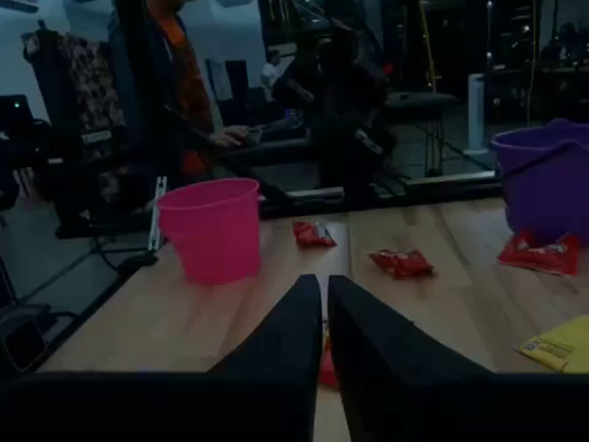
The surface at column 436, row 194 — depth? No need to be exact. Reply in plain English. The scene depth at the surface at column 436, row 194 is 74 centimeters.
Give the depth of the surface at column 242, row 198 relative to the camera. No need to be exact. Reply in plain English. The surface at column 242, row 198 is at a depth of 52 centimeters.
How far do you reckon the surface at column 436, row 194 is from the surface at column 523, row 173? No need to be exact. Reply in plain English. Taking depth into account, the surface at column 436, row 194 and the surface at column 523, row 173 are 26 centimeters apart.
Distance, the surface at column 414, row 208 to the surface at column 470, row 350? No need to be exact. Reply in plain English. The estimated distance from the surface at column 470, row 350 to the surface at column 414, row 208 is 41 centimeters.
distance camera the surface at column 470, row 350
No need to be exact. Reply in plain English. Looking through the camera, the surface at column 470, row 350 is about 34 centimeters away.
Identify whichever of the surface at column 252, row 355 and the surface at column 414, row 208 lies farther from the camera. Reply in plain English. Of the two, the surface at column 252, row 355 and the surface at column 414, row 208, the farther is the surface at column 414, row 208.
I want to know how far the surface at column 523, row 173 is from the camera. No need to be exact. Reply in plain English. The distance from the camera to the surface at column 523, row 173 is 48 centimeters.
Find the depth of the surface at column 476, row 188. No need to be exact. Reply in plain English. Measured from the camera, the surface at column 476, row 188 is 74 centimeters away.
